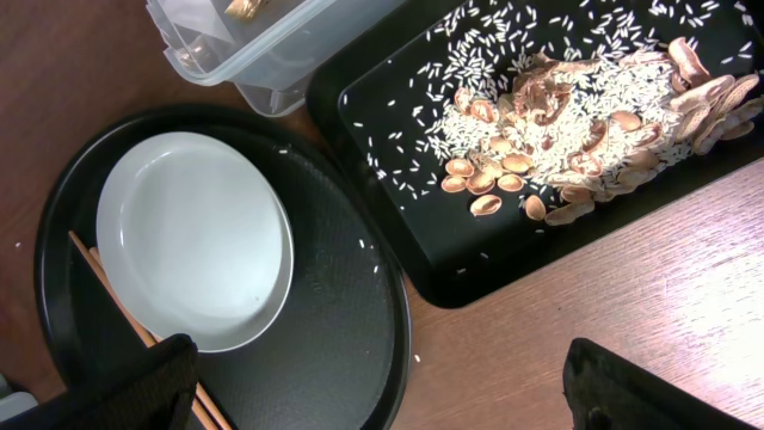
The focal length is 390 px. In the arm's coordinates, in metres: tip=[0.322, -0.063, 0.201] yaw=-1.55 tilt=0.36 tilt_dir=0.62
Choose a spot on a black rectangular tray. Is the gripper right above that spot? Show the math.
Black rectangular tray: at (462, 252)
Going straight down, the gripper lands at: (436, 224)
Gap right in the image ≈ 0.021 m
Gap up in the image ≈ -0.020 m
Image right, in the arm's axes = (cos(yaw), sin(yaw)) = (cos(-1.55), sin(-1.55)) = (0.021, -1.000)
Image up, in the arm's axes = (-sin(yaw), cos(yaw)) = (1.000, 0.021)
Move = gap right · image right + gap up · image up = 0.021 · (0.021, -1.000) + (-0.020) · (1.000, 0.021) = (-0.020, -0.021) m
Target = tip + move = (0.322, -0.063) + (-0.020, -0.021) = (0.302, -0.084) m
Distance to move = √((-0.020)² + (-0.021)²) = 0.029 m
Lined up (within 0.02 m)? 0.029 ≥ 0.02, so no
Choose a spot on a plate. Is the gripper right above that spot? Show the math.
Plate: at (195, 237)
Going straight down, the gripper lands at: (436, 224)
Gap right in the image ≈ -0.210 m
Gap up in the image ≈ -0.020 m
Image right, in the arm's axes = (cos(yaw), sin(yaw)) = (cos(-1.55), sin(-1.55)) = (0.021, -1.000)
Image up, in the arm's axes = (-sin(yaw), cos(yaw)) = (1.000, 0.021)
Move = gap right · image right + gap up · image up = -0.210 · (0.021, -1.000) + (-0.020) · (1.000, 0.021) = (-0.024, 0.210) m
Target = tip + move = (0.322, -0.063) + (-0.024, 0.210) = (0.298, 0.147) m
Distance to move = √((-0.024)² + 0.210²) = 0.211 m
Lined up (within 0.02 m)? 0.211 ≥ 0.02, so no
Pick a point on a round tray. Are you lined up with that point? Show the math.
Round tray: at (316, 376)
Going straight down, the gripper lands at: (436, 224)
Gap right in the image ≈ -0.100 m
Gap up in the image ≈ -0.139 m
Image right, in the arm's axes = (cos(yaw), sin(yaw)) = (cos(-1.55), sin(-1.55)) = (0.021, -1.000)
Image up, in the arm's axes = (-sin(yaw), cos(yaw)) = (1.000, 0.021)
Move = gap right · image right + gap up · image up = -0.100 · (0.021, -1.000) + (-0.139) · (1.000, 0.021) = (-0.141, 0.097) m
Target = tip + move = (0.322, -0.063) + (-0.141, 0.097) = (0.181, 0.034) m
Distance to move = √((-0.141)² + 0.097²) = 0.171 m
Lined up (within 0.02 m)? 0.171 ≥ 0.02, so no
